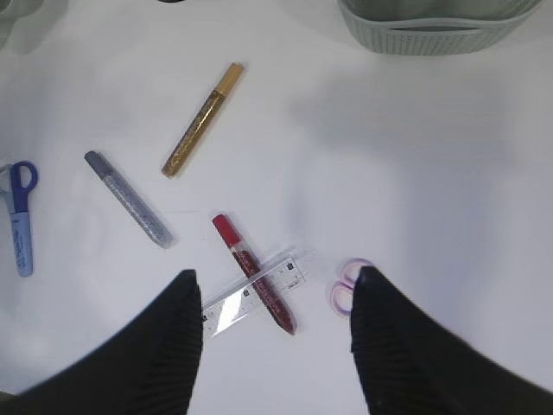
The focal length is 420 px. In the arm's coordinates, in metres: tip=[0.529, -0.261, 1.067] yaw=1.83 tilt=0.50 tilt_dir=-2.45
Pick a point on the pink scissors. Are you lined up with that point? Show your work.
Pink scissors: pixel (350, 270)
Going straight down, the gripper lands at: (334, 224)
Error right in the image ~ 0.014 m
Error up in the image ~ -0.041 m
Image right, in the arm's axes = (cos(yaw), sin(yaw)) = (cos(1.83), sin(1.83)) = (-0.256, 0.967)
Image up, in the arm's axes = (-sin(yaw), cos(yaw)) = (-0.967, -0.256)
Move = error right * image right + error up * image up = 0.014 * (-0.256, 0.967) + (-0.041) * (-0.967, -0.256) = (0.036, 0.024) m
Goal = tip + move = (0.529, -0.261) + (0.036, 0.024) = (0.565, -0.237) m
Length of the move = sqrt(0.036**2 + 0.024**2) = 0.043 m
Lined up (within 0.02 m)? 0.043 >= 0.02, so no
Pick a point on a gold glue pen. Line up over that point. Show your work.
Gold glue pen: pixel (191, 138)
Going straight down, the gripper lands at: (334, 224)
Error right in the image ~ -0.140 m
Error up in the image ~ 0.084 m
Image right, in the arm's axes = (cos(yaw), sin(yaw)) = (cos(1.83), sin(1.83)) = (-0.256, 0.967)
Image up, in the arm's axes = (-sin(yaw), cos(yaw)) = (-0.967, -0.256)
Move = error right * image right + error up * image up = -0.140 * (-0.256, 0.967) + 0.084 * (-0.967, -0.256) = (-0.045, -0.157) m
Goal = tip + move = (0.529, -0.261) + (-0.045, -0.157) = (0.484, -0.418) m
Length of the move = sqrt((-0.045)**2 + (-0.157)**2) = 0.163 m
Lined up before the move (within 0.02 m)? 0.163 >= 0.02, so no
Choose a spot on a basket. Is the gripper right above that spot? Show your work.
Basket: pixel (427, 28)
Going straight down, the gripper lands at: (334, 224)
Error right in the image ~ 0.070 m
Error up in the image ~ 0.145 m
Image right, in the arm's axes = (cos(yaw), sin(yaw)) = (cos(1.83), sin(1.83)) = (-0.256, 0.967)
Image up, in the arm's axes = (-sin(yaw), cos(yaw)) = (-0.967, -0.256)
Move = error right * image right + error up * image up = 0.070 * (-0.256, 0.967) + 0.145 * (-0.967, -0.256) = (-0.158, 0.031) m
Goal = tip + move = (0.529, -0.261) + (-0.158, 0.031) = (0.371, -0.230) m
Length of the move = sqrt((-0.158)**2 + 0.031**2) = 0.161 m
Lined up (within 0.02 m)? 0.161 >= 0.02, so no
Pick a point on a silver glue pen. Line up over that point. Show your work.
Silver glue pen: pixel (112, 179)
Going straight down, the gripper lands at: (334, 224)
Error right in the image ~ -0.225 m
Error up in the image ~ 0.044 m
Image right, in the arm's axes = (cos(yaw), sin(yaw)) = (cos(1.83), sin(1.83)) = (-0.256, 0.967)
Image up, in the arm's axes = (-sin(yaw), cos(yaw)) = (-0.967, -0.256)
Move = error right * image right + error up * image up = -0.225 * (-0.256, 0.967) + 0.044 * (-0.967, -0.256) = (0.015, -0.229) m
Goal = tip + move = (0.529, -0.261) + (0.015, -0.229) = (0.544, -0.490) m
Length of the move = sqrt(0.015**2 + (-0.229)**2) = 0.229 m
Lined up before the move (within 0.02 m)? 0.229 >= 0.02, so no
